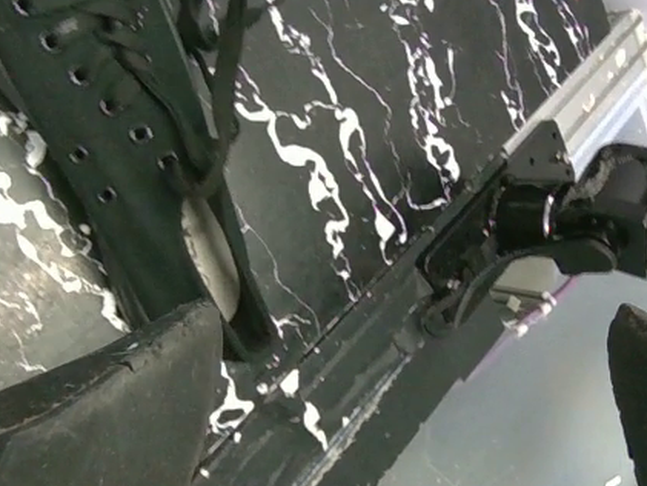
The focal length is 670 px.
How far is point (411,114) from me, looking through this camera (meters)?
That's 0.471 m.
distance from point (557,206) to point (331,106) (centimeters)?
The distance is about 17.7 cm.
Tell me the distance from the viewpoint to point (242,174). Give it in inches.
Close to 15.6 in.
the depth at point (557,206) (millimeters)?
Roughly 462 mm.
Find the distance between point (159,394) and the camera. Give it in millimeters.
118 mm or so.
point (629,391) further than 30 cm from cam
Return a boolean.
false
